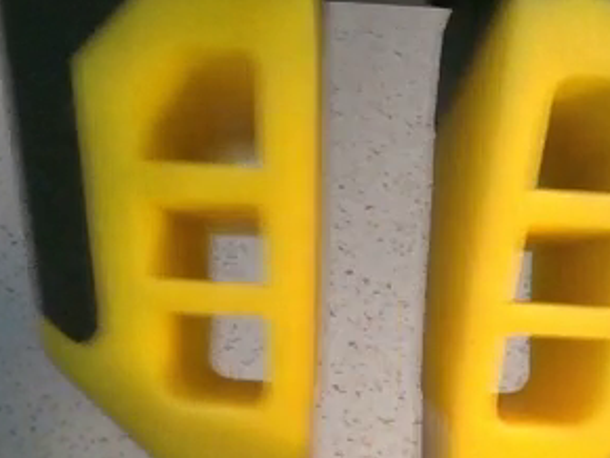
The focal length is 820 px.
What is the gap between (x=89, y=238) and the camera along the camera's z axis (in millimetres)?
77

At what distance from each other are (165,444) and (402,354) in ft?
0.94

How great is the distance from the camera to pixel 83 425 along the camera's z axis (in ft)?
1.12

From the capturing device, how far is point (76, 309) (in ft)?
0.26

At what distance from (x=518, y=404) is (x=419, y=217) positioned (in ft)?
1.14

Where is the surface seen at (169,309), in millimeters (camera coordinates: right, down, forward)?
(-13, 8, 79)

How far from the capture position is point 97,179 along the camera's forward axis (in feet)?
0.25

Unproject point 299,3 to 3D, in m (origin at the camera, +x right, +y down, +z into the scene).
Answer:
(0.000, -0.018, 0.070)

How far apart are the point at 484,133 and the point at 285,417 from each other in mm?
33

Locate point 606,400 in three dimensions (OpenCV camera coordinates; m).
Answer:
(0.030, 0.017, 0.078)

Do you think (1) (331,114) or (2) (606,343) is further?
(1) (331,114)

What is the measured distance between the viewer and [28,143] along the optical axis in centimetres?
7.5

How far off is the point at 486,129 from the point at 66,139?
0.121 ft

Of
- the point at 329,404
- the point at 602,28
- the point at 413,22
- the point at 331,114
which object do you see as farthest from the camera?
the point at 413,22

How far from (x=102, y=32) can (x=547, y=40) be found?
37mm

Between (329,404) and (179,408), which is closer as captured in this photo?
(179,408)

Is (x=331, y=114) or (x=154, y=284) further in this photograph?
(x=331, y=114)

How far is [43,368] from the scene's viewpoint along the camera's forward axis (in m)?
0.37

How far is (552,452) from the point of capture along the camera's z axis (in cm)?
8.0

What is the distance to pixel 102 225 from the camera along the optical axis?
0.250ft

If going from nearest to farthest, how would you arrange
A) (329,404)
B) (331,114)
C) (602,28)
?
(602,28) < (329,404) < (331,114)

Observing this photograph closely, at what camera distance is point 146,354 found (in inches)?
3.12
